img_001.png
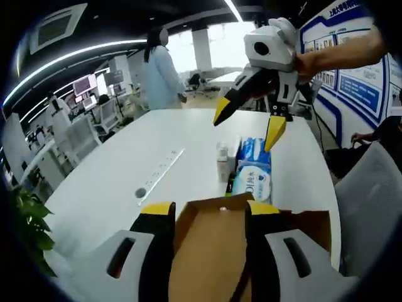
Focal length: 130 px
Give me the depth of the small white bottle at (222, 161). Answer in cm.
Roughly 32.7 centimeters
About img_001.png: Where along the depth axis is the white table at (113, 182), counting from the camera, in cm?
Roughly 40.6 centimeters
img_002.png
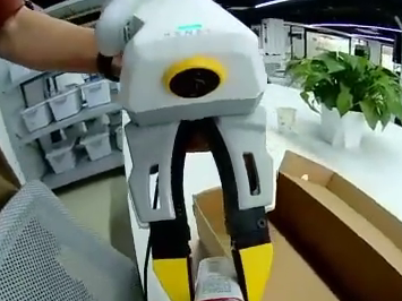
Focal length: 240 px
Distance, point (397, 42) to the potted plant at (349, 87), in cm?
Roughly 555.9 centimeters
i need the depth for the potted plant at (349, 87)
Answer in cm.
Roughly 54.5 centimeters
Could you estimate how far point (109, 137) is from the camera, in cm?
Roughly 240.3 centimeters
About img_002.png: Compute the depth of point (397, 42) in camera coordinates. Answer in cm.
Roughly 362.6 centimeters
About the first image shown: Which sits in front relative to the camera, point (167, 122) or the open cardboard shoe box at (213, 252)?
The open cardboard shoe box at (213, 252)
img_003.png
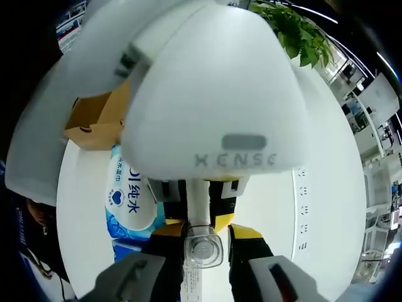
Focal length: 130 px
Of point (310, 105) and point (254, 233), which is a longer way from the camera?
Point (310, 105)
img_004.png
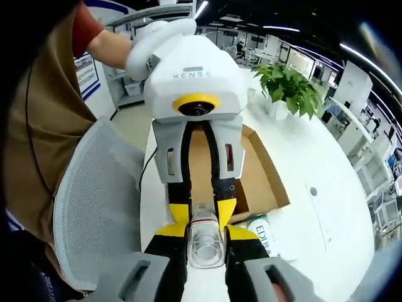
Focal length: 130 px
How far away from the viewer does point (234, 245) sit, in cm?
Roughly 7.1 centimeters
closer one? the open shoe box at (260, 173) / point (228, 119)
Point (228, 119)
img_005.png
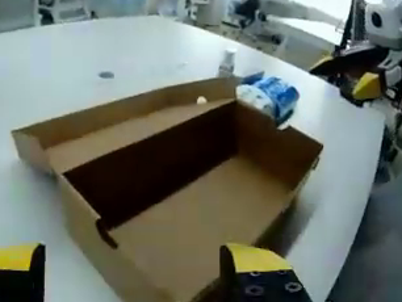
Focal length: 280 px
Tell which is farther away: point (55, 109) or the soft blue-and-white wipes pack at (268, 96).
The soft blue-and-white wipes pack at (268, 96)
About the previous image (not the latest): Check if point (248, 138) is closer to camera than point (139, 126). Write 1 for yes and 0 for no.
1
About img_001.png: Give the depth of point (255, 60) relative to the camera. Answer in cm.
Roughly 16.6 centimeters
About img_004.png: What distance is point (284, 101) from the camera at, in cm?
Roughly 50.9 centimeters
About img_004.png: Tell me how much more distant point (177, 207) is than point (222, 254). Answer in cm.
Roughly 4.7 centimeters
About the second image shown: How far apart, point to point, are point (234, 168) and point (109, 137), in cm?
Roughly 247.6 centimeters
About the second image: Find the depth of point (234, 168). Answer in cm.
Roughly 13.8 centimeters
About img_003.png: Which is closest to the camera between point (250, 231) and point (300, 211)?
Point (250, 231)
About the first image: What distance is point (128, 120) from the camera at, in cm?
Roughly 309.5 centimeters
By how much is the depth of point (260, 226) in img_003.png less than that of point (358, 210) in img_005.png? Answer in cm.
21.4 centimeters
